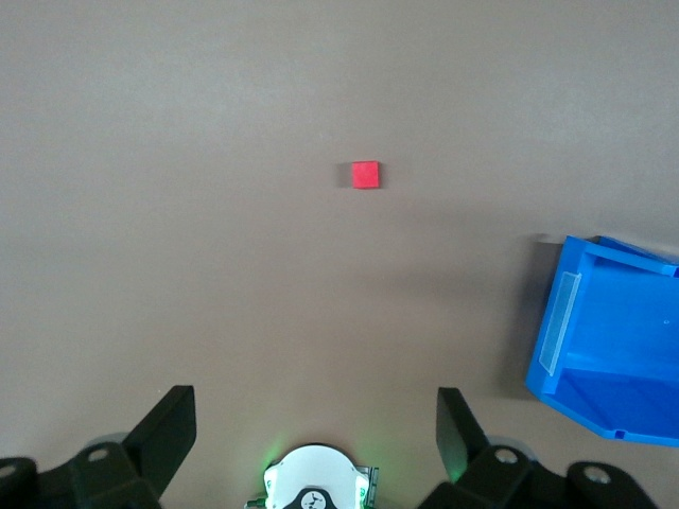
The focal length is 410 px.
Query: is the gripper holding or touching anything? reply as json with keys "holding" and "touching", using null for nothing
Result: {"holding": null, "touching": null}
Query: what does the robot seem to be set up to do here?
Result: pick up the cube, maybe to put it in the bin
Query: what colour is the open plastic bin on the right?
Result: blue
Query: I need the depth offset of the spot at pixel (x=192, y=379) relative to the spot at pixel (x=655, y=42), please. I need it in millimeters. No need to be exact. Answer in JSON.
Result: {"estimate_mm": 152}
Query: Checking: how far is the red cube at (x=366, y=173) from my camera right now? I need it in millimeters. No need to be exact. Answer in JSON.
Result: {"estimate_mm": 562}
